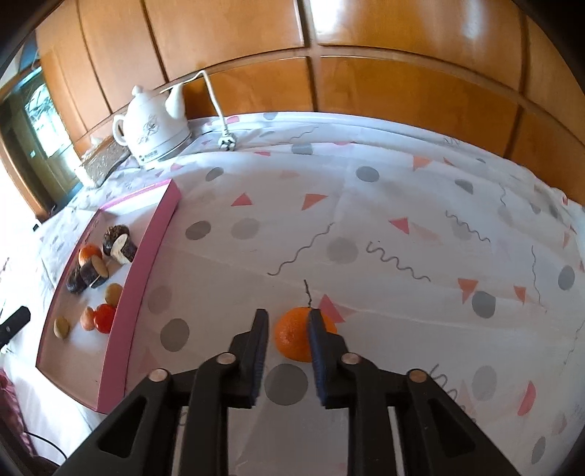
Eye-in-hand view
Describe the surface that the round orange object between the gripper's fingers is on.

It is on a table covered with a white cloth patterned with grey dots, reddish triangles and squiggles.

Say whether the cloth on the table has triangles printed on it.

Yes, there are reddish triangles printed on the cloth.

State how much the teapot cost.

Can't tell from the photo.

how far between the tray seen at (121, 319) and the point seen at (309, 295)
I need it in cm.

Close to 16.9 centimeters.

